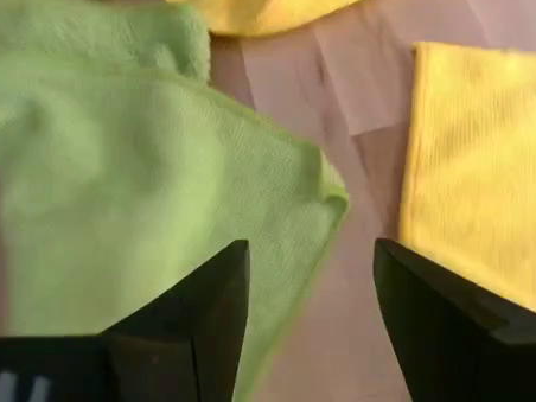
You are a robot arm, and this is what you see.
(1) With respect to the cloth at (x=50, y=81), is the fluffy yellow towel at (x=253, y=5) on the right or the left as seen in the photo?
Solution: Right.
(2) Which is it in the photo: is the cloth at (x=50, y=81) up or down from the fluffy yellow towel at (x=253, y=5)?
Solution: Down.
